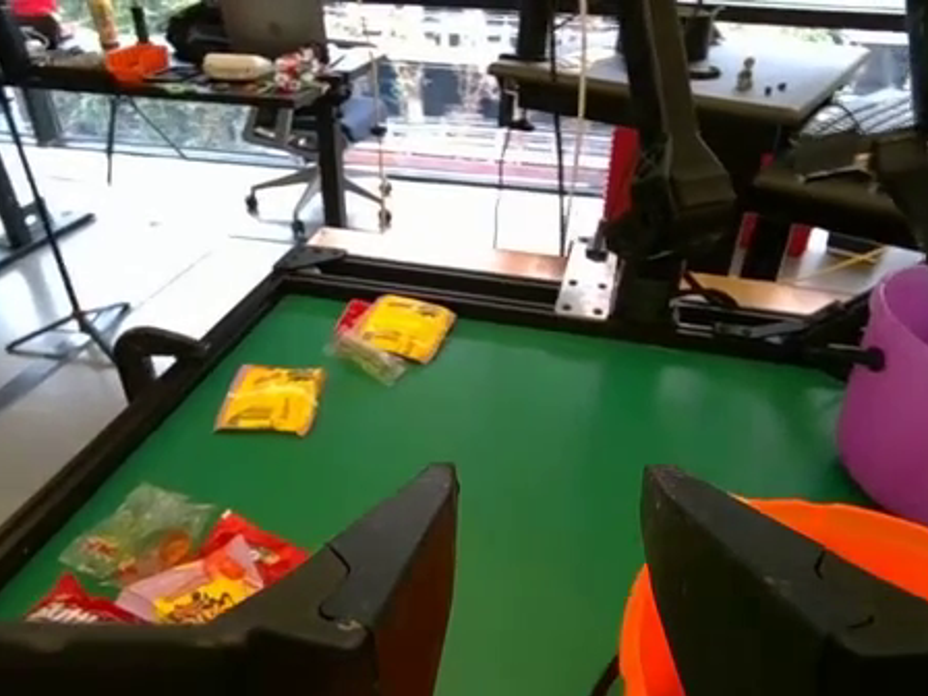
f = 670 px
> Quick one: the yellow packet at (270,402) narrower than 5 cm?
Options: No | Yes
No
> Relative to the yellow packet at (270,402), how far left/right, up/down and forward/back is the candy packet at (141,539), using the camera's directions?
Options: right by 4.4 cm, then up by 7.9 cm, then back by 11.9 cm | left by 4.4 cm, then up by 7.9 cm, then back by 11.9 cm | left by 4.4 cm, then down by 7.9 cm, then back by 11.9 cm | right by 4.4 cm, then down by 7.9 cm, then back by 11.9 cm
left by 4.4 cm, then down by 7.9 cm, then back by 11.9 cm
